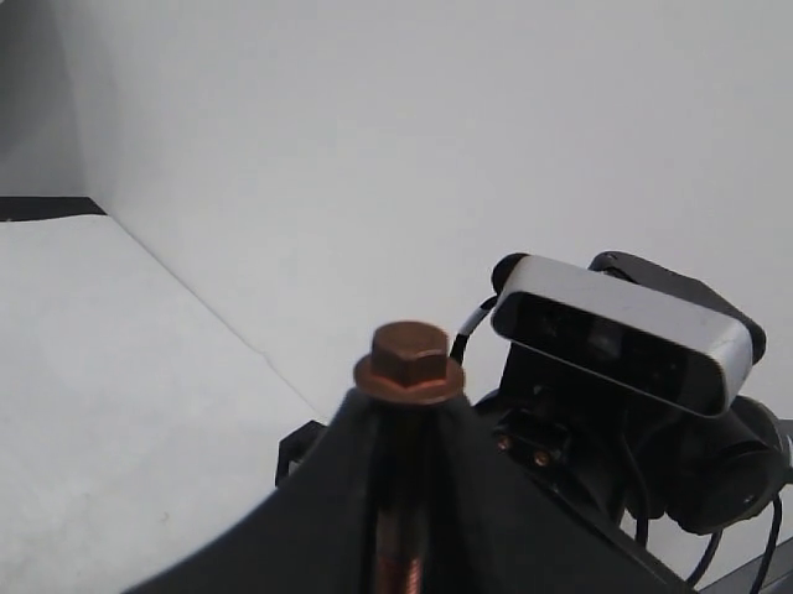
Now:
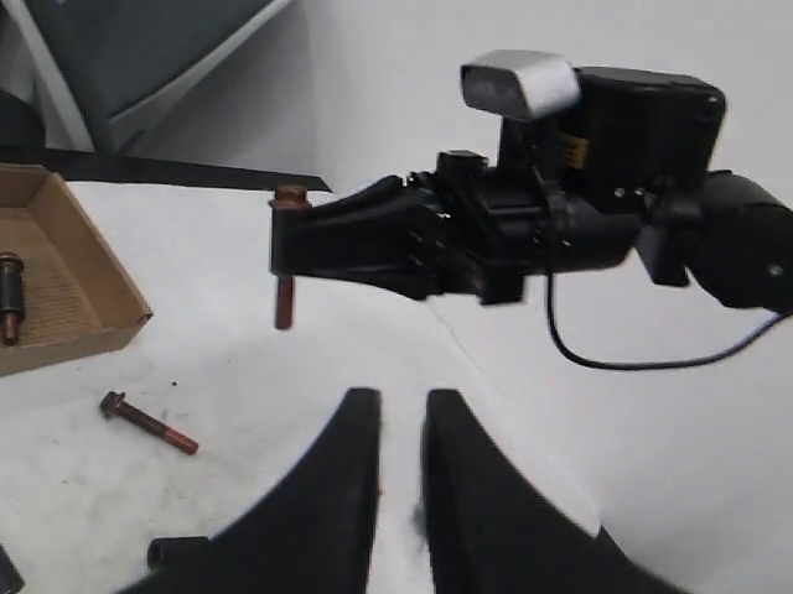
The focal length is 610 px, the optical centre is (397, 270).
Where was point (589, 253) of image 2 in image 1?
moved
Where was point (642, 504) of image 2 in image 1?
hidden
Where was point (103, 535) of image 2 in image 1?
out of view
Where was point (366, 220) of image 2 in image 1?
moved
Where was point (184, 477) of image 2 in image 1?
out of view
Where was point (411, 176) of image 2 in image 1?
moved
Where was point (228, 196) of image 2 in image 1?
out of view
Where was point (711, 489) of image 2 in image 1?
hidden
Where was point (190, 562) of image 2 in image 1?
on the gripper
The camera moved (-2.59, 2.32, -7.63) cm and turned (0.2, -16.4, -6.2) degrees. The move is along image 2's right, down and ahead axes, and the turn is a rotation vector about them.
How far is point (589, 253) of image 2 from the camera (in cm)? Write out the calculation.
Same point in image 1: it moved, so can't triangulate
Depth ~ 30.1 cm
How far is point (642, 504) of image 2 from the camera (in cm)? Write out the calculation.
Same point in image 1: hidden, so can't triangulate
Depth ~ 77.0 cm
